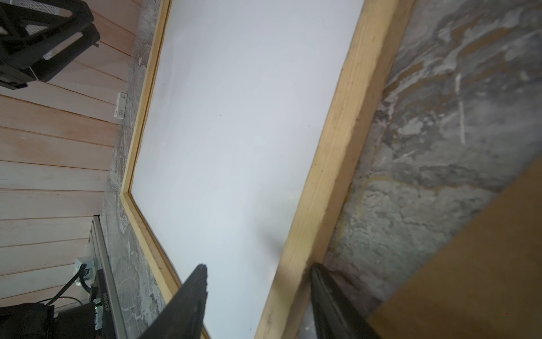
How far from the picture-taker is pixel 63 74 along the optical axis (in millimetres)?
463

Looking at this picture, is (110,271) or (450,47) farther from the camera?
(110,271)

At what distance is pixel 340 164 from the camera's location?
8.4cm

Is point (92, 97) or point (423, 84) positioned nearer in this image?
point (423, 84)

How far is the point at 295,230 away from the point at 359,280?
3.6 cm

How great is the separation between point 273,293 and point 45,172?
685mm

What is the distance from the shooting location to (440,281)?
0.231 feet

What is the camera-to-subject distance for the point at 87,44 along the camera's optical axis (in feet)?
0.68

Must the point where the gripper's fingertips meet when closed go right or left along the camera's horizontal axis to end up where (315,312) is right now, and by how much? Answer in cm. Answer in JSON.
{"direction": "right", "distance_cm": 2.7}

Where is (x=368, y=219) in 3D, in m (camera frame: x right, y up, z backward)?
(0.053, -0.024, -0.090)

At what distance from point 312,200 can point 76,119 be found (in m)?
0.67

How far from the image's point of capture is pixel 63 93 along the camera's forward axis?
472 mm

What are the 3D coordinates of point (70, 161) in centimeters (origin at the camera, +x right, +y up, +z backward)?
(-51.2, 1.3, -51.7)

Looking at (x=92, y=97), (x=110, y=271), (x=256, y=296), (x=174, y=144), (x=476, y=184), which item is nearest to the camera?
(x=476, y=184)

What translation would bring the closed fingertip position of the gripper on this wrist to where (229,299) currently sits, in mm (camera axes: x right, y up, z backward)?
(-20, -41, -45)

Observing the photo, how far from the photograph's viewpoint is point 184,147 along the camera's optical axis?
20.2 centimetres

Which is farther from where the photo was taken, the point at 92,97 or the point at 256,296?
the point at 92,97

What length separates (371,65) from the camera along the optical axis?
0.261ft

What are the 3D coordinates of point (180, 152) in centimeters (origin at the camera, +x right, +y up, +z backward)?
(-8.5, 1.4, -20.8)

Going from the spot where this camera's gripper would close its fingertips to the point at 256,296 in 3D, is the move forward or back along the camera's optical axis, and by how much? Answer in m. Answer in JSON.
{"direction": "forward", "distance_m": 0.030}

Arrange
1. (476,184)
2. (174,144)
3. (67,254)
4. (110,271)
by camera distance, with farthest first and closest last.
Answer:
(67,254) > (110,271) > (174,144) > (476,184)

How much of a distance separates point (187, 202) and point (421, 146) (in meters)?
0.18

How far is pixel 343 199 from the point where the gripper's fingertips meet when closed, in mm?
56

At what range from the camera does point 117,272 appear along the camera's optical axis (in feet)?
1.16

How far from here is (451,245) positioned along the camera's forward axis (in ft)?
0.23

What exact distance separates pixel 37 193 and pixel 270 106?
0.69 m

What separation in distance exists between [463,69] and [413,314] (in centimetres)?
9.2
